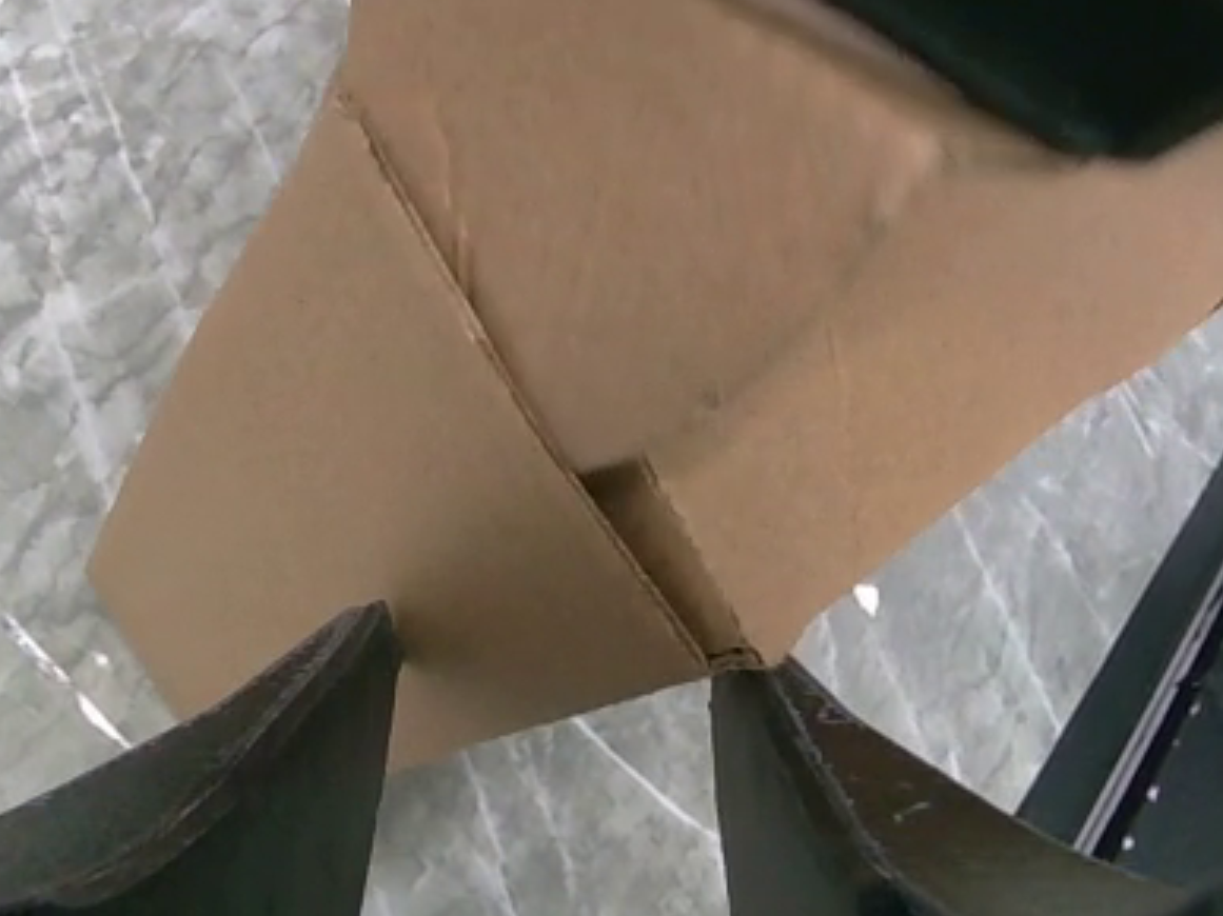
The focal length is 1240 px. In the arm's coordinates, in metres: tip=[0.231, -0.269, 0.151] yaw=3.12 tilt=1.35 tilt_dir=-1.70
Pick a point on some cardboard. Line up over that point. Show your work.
Cardboard: pixel (639, 298)
Going straight down, the gripper lands at: (547, 641)
Gap right in the image ≈ -0.012 m (measured parallel to the ground, though from here the point appears right of the landing spot)
Gap up in the image ≈ 0.015 m
Image right, in the arm's axes = (cos(yaw), sin(yaw)) = (cos(3.12), sin(3.12)) = (-1.000, 0.022)
Image up, in the arm's axes = (-sin(yaw), cos(yaw)) = (-0.022, -1.000)
Move = gap right × image right + gap up × image up = -0.012 × (-1.000, 0.022) + 0.015 × (-0.022, -1.000) = (0.012, -0.015) m
Target = tip + move = (0.231, -0.269) + (0.012, -0.015) = (0.243, -0.284) m
Length of the move = √(0.012² + (-0.015)²) = 0.019 m
Lined up already (within 0.02 m)? 0.019 < 0.02, so yes
